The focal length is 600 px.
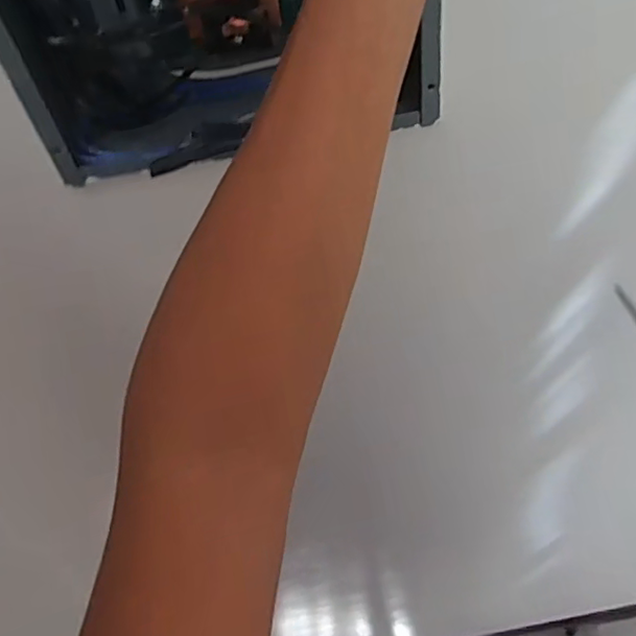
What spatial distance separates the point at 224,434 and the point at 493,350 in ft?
4.420

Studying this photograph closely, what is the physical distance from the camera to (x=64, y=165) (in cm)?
37.9

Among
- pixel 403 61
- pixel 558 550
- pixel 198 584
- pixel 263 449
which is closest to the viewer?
pixel 198 584

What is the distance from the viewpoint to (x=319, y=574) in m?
1.713

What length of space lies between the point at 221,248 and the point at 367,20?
0.375ft

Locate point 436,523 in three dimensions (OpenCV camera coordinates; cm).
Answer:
(32.4, 54.6, 167.4)

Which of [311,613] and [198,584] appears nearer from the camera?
[198,584]

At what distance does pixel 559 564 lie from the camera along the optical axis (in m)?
1.609

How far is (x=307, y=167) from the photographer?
0.780ft

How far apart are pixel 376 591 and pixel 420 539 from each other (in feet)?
0.600

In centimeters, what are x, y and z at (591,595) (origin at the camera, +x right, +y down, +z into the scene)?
(70.6, 70.3, 158.6)

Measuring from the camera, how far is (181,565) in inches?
8.17

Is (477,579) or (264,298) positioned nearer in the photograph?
(264,298)

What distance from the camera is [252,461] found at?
226 millimetres

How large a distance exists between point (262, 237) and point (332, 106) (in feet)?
0.203

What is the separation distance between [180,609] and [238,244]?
0.411ft

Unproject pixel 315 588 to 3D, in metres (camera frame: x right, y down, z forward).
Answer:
(0.000, 0.719, 1.714)

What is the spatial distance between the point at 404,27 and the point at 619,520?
1.616 meters

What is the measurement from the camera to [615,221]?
2.089 metres

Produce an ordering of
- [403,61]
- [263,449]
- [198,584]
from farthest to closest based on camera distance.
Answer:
[403,61]
[263,449]
[198,584]

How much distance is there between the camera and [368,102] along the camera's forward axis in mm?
246

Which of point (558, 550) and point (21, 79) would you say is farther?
point (558, 550)

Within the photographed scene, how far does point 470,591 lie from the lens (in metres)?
1.650
